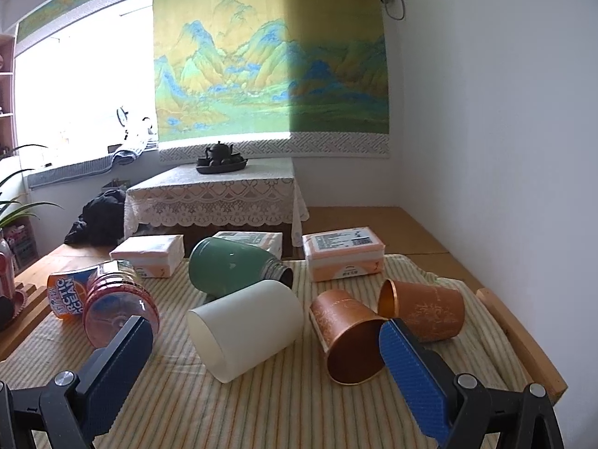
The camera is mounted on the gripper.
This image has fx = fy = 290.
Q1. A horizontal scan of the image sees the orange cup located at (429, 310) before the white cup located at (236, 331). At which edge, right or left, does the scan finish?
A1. Left

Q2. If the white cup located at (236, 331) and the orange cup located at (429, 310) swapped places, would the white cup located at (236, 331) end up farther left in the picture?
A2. No

